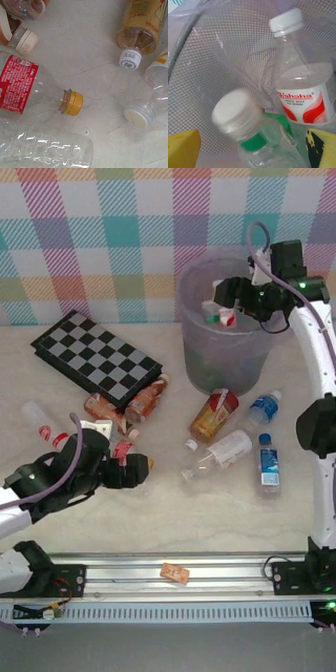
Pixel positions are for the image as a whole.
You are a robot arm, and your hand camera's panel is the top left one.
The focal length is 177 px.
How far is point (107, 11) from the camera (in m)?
0.316
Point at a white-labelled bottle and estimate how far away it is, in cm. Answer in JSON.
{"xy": [165, 79], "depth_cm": 25.4}
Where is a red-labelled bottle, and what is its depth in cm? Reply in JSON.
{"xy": [8, 84], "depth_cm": 17.0}
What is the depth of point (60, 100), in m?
0.206
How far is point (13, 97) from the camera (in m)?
0.175
